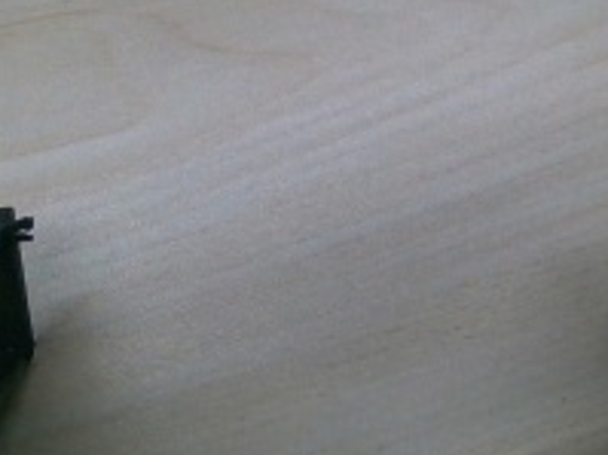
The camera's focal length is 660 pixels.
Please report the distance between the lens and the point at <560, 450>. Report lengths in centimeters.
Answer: 9.4 cm
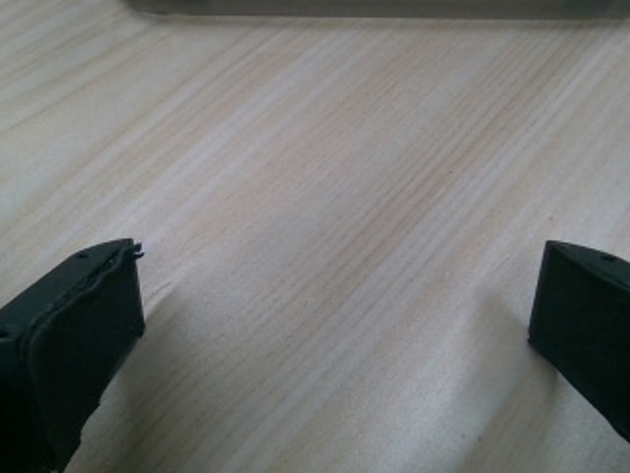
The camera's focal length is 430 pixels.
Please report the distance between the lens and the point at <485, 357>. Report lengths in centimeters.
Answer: 9.8 cm
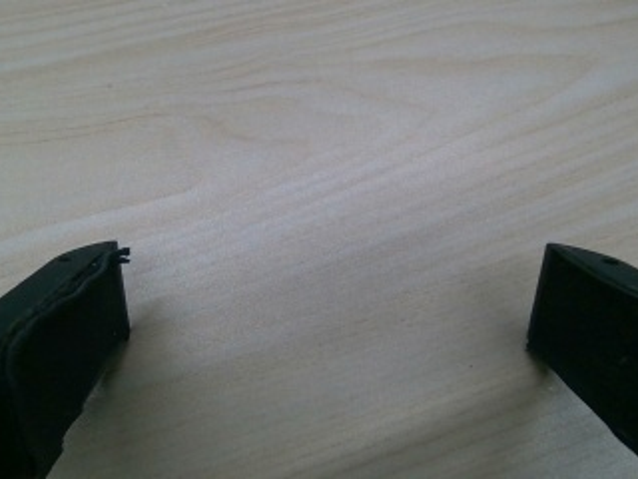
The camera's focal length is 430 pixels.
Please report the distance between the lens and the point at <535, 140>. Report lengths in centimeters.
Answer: 12.7 cm
